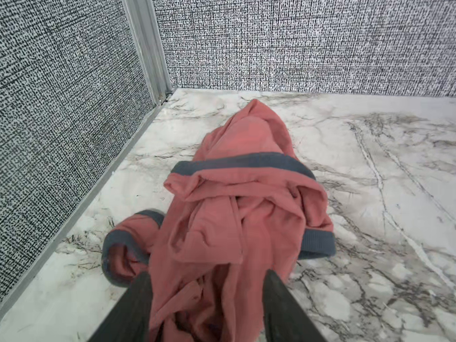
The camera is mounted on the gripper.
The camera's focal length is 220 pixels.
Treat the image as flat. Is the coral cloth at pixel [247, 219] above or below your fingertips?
above
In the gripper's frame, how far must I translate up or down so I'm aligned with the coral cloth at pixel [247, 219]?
down 1.6 in
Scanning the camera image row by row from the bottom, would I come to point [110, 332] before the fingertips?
yes
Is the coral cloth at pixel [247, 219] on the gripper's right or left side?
right
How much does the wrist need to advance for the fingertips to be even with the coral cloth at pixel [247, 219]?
approx. 3.2 in
